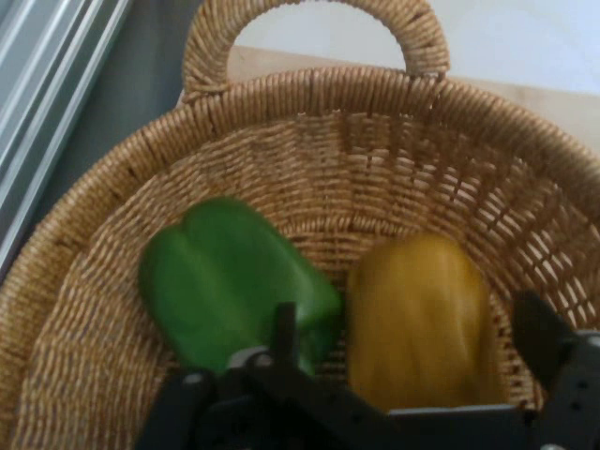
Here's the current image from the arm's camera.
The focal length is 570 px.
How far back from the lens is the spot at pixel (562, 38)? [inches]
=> 12.8 inches.
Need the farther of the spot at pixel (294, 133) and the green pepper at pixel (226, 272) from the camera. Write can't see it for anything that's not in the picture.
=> The spot at pixel (294, 133).
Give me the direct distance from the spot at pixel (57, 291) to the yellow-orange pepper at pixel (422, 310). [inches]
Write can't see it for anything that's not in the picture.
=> 6.0 inches.
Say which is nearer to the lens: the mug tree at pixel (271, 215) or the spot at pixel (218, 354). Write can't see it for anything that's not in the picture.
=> can't see it
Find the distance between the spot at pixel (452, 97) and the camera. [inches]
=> 9.4 inches.
